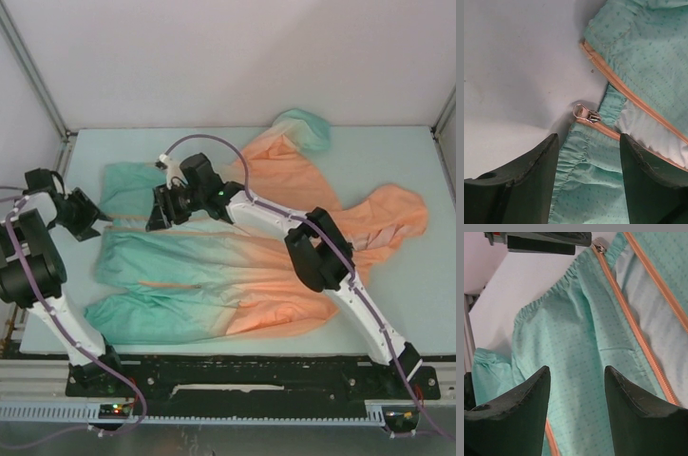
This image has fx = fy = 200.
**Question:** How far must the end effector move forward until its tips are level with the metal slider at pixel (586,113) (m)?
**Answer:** 0.021 meters.

